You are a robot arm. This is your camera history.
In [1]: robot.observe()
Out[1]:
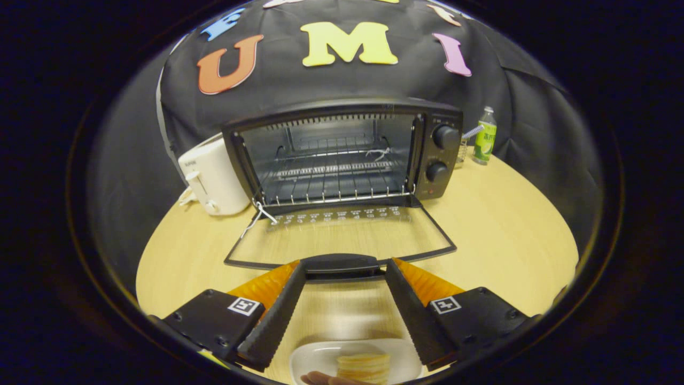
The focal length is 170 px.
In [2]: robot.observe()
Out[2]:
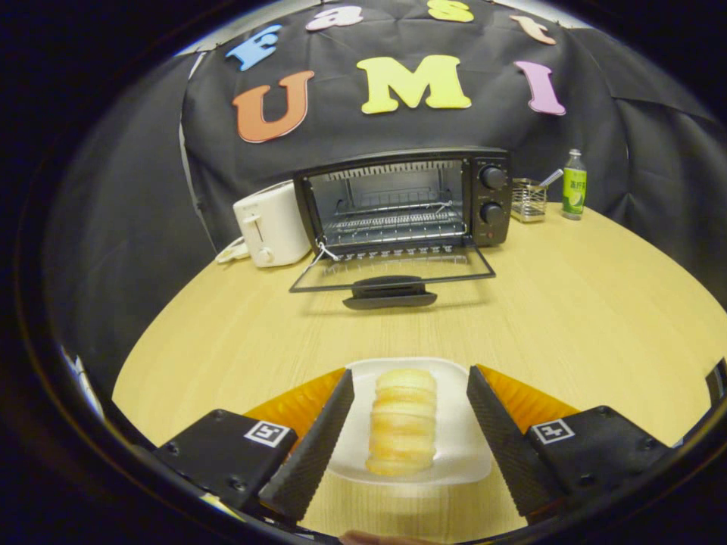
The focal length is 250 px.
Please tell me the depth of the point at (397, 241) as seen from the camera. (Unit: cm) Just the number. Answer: 37.2
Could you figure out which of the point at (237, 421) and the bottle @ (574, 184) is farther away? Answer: bottle @ (574, 184)
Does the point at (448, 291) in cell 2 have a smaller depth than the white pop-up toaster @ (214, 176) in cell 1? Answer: No
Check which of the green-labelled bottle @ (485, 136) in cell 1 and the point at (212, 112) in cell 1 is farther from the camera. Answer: point at (212, 112) in cell 1
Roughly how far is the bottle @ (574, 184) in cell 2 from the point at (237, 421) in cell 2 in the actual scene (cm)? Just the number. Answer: 69.0
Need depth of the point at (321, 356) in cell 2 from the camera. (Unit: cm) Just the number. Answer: 25.2
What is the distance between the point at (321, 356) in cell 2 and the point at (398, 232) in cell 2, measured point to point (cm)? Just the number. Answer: 25.3
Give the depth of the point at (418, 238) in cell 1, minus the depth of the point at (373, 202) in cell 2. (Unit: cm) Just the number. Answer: -33.2
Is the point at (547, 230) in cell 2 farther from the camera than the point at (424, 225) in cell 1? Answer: Yes
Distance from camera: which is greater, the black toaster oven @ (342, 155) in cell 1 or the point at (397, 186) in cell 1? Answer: black toaster oven @ (342, 155) in cell 1
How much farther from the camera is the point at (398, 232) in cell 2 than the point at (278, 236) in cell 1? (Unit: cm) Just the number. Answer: 14.1
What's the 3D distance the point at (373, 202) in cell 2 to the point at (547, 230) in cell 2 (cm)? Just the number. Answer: 40.2
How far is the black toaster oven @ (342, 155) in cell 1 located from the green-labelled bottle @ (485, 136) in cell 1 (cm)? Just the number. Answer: 41.1
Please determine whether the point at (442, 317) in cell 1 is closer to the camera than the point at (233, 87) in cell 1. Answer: Yes
